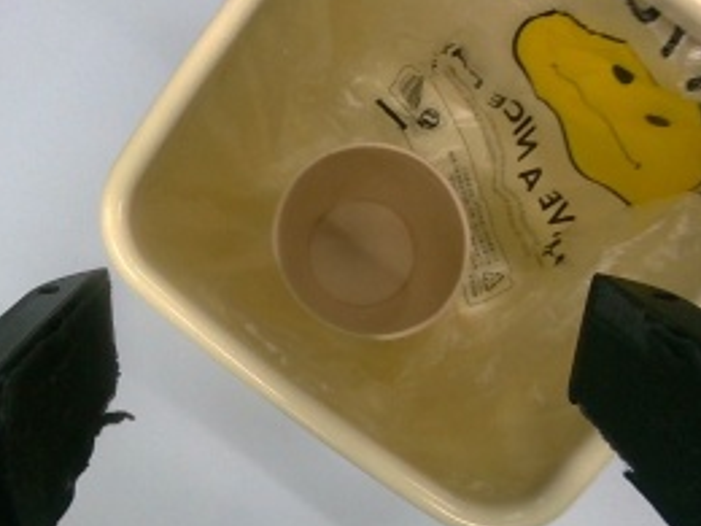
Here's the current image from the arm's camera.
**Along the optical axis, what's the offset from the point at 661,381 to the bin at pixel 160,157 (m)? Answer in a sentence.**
The range offset of the bin at pixel 160,157 beyond the point at 661,381 is 0.084m.

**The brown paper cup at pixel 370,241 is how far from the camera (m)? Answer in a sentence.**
The range from the camera to the brown paper cup at pixel 370,241 is 0.297m.

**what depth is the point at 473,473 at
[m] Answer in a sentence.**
The range from the camera to the point at 473,473 is 0.179m.

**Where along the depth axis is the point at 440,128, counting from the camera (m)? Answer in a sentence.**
The distance from the camera to the point at 440,128 is 0.302m.

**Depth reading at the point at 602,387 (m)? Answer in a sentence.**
The range from the camera to the point at 602,387 is 0.093m.

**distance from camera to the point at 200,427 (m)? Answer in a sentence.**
The point at 200,427 has a depth from the camera of 0.298m.

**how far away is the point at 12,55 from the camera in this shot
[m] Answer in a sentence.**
The camera is separated from the point at 12,55 by 0.296m.

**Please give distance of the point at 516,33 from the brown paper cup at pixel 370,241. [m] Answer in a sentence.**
As the crow flies, the point at 516,33 to the brown paper cup at pixel 370,241 is 0.115m.

